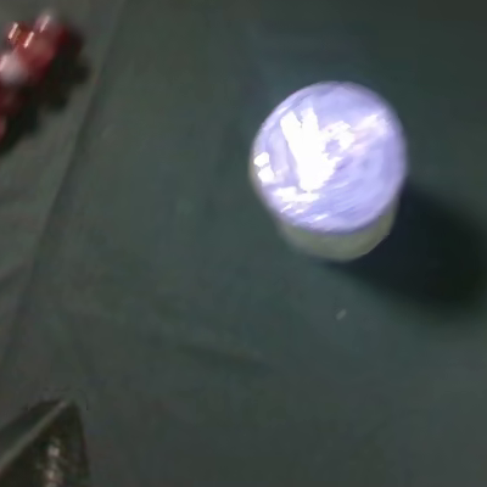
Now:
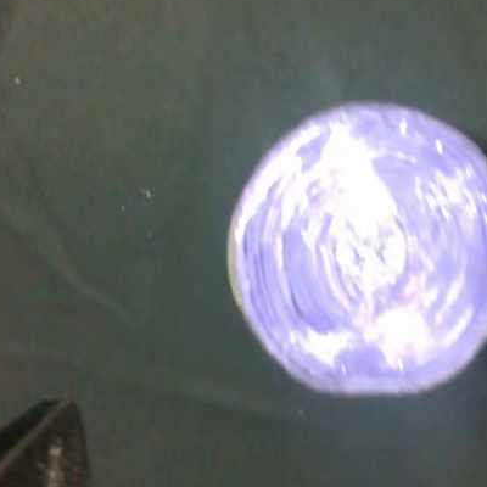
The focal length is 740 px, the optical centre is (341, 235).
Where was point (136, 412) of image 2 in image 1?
[159, 358]
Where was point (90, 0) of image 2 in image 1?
[165, 86]
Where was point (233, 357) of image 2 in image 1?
[233, 319]
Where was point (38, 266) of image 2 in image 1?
[105, 250]
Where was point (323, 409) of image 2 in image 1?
[294, 359]
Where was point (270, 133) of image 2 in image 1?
hidden
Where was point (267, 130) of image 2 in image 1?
hidden
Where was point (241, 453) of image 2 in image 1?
[232, 392]
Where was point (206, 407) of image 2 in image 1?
[210, 356]
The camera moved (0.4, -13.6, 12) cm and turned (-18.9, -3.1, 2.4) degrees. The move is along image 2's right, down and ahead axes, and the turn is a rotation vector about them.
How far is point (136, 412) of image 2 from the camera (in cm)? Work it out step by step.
In image 1: (159, 358)
Lens distortion: small
With the camera's turn undone = (159, 358) rotated by (18.9, 3.1, -2.4) degrees = (202, 118)
Parallax in y = 118 − 412 = -294 px
Pixels from centre = 118 − 235 = -117 px
Depth = (focal length × move down − pixels from centre × move ahead) / parallax = (740 × (-13.6) − (-117) × 12) / (-294) = (-10064 − (-1404)) / (-294) = -8660 / (-294) = 29.5 cm
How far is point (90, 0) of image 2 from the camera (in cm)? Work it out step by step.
In image 1: (165, 86)
Lens distortion: small
With the camera's turn undone = (165, 86) rotated by (18.9, 3.1, -2.4) degrees = (175, -185)
Parallax in y = -185 − 0 = -185 px
Pixels from centre = -185 − 235 = -420 px
Depth = (focal length × move down − pixels from centre × move ahead) / parallax = (740 × (-13.6) − (-420) × 12) / (-185) = (-10064 − (-5040)) / (-185) = -5024 / (-185) = 27.2 cm
